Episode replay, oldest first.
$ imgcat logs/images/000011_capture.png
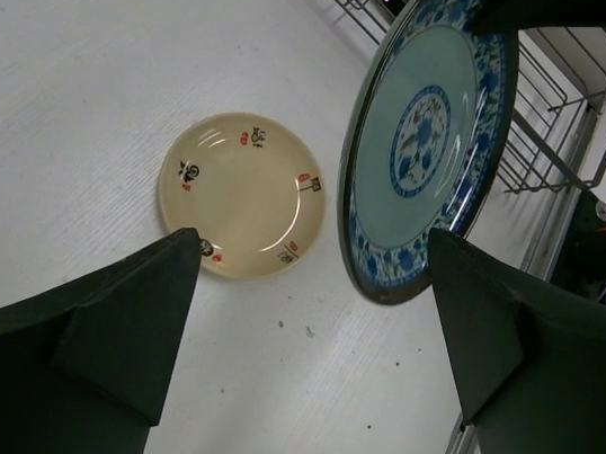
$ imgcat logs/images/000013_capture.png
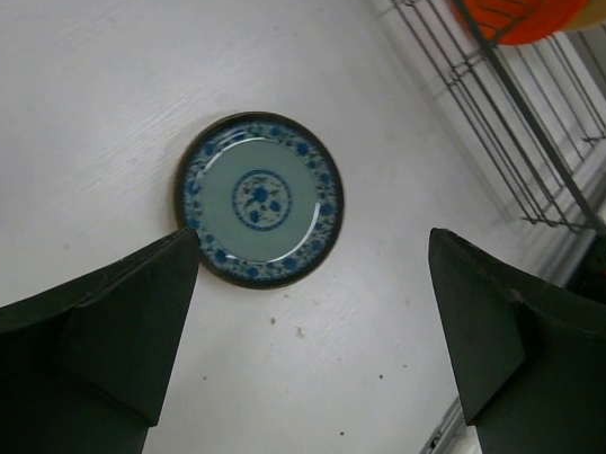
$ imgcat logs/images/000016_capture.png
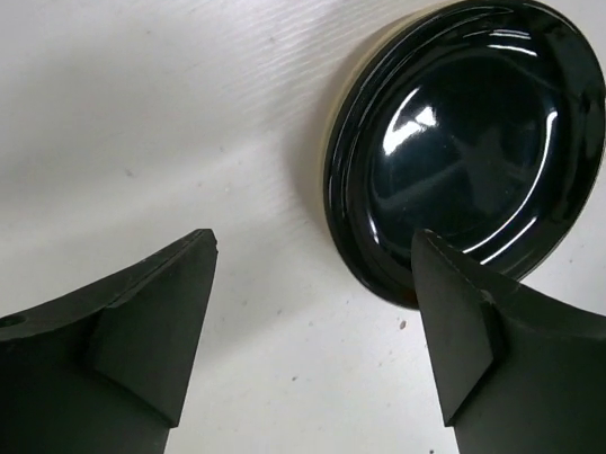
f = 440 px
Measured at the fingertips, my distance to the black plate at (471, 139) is 4.3 in.
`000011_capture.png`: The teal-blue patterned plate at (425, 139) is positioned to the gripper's right.
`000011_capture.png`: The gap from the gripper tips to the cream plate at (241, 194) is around 10.2 in.
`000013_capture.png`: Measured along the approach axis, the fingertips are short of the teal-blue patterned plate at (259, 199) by 6.0 in.
